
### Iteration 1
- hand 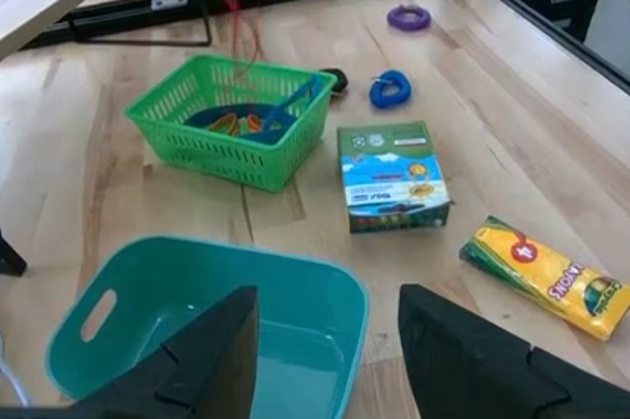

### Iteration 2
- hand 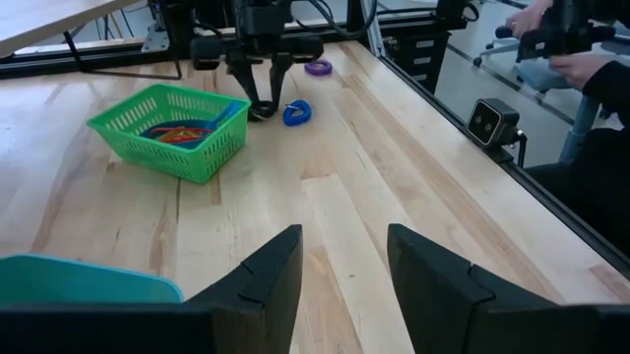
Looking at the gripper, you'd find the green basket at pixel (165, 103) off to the left in this shot.
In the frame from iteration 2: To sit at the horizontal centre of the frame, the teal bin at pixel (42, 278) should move right.
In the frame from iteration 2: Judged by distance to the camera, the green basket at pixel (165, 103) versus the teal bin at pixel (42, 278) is farther.
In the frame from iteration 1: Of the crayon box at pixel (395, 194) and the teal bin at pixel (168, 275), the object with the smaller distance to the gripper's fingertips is the teal bin.
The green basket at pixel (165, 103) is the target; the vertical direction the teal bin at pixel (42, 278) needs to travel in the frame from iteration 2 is up.
